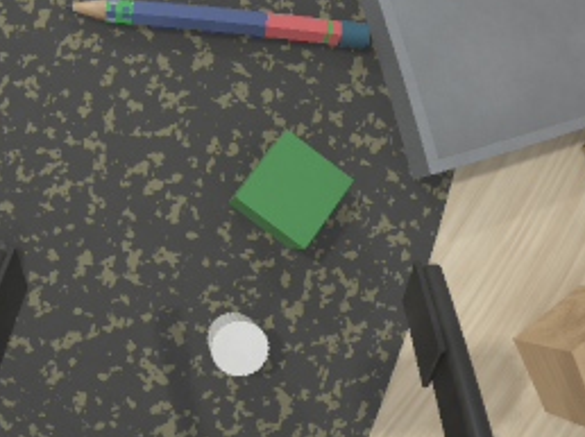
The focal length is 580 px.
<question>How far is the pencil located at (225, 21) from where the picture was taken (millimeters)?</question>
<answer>207 millimeters</answer>
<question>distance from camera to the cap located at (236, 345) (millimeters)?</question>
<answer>189 millimeters</answer>
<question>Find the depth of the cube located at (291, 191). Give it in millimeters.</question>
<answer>190 millimeters</answer>
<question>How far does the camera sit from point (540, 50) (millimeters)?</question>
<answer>242 millimeters</answer>
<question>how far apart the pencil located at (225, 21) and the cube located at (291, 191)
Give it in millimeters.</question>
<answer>71 millimeters</answer>
